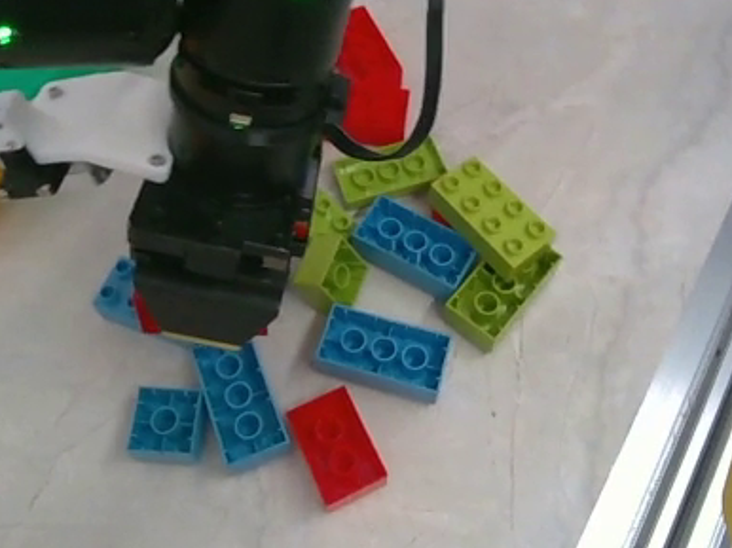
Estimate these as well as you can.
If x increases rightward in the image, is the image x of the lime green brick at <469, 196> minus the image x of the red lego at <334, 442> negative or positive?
positive
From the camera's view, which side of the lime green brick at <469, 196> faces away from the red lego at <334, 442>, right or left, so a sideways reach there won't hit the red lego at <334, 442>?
right
